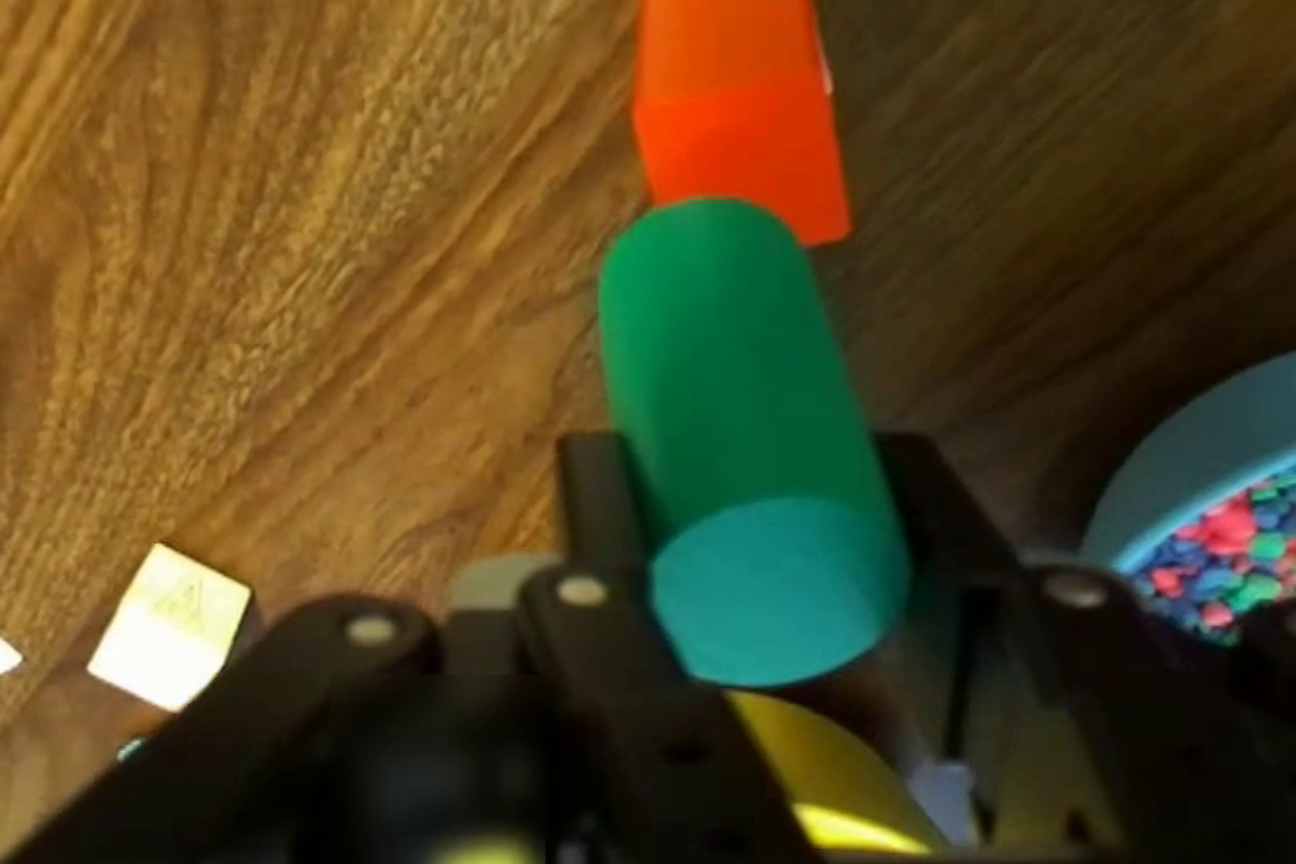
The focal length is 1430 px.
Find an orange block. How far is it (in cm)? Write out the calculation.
Pixel: (734, 94)
Opposite edges: (635, 108), (825, 70)
Apparent size = sqrt((825 - 635)^2 + (108 - 70)^2) = 194 px
True size: about 2.9 cm
Depth = focal length * true size / apparent size = 1430 * 2.9 / 194 = 21.4 cm
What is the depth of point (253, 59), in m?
0.32
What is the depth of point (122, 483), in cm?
39.6
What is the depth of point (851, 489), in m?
0.14
